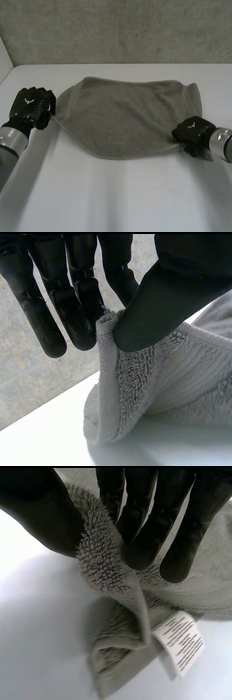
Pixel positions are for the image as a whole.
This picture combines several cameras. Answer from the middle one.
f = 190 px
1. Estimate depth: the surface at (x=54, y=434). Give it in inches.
15.6 in
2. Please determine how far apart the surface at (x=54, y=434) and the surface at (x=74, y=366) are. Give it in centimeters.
27.2 cm
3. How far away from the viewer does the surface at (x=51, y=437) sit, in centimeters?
38.7 cm
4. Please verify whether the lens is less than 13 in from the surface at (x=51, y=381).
no
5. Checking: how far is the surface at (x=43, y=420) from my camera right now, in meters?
0.486 m
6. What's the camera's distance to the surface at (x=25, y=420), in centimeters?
54.7 cm
